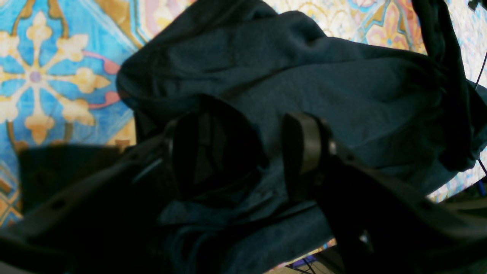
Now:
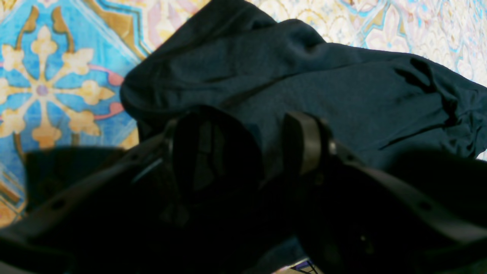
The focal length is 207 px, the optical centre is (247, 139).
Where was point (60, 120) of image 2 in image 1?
[53, 108]
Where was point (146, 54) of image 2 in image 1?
[143, 42]
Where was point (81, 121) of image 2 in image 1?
[75, 110]
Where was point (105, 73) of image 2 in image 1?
[101, 60]
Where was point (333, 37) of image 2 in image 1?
[333, 31]
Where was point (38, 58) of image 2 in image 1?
[33, 44]
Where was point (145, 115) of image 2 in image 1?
[142, 105]
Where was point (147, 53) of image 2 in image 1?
[144, 41]
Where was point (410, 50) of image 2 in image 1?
[409, 47]
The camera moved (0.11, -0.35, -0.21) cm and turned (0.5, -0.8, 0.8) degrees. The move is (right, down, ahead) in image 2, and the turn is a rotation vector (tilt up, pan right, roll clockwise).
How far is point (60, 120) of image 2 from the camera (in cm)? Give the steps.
In image 1: (53, 108)
Lens distortion: small
Corrected for the turn = (53, 108) rotated by (-0.5, 0.8, -0.8) degrees = (58, 113)
Parallax in y = 113 - 120 = -7 px, too small to triangulate
Estimated depth ≈ 10.8 cm
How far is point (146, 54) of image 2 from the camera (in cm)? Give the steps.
In image 1: (143, 42)
Lens distortion: small
Corrected for the turn = (143, 42) rotated by (-0.5, 0.8, -0.8) degrees = (146, 46)
Parallax in y = 46 - 54 = -8 px, too small to triangulate
Estimated depth ≈ 12.5 cm
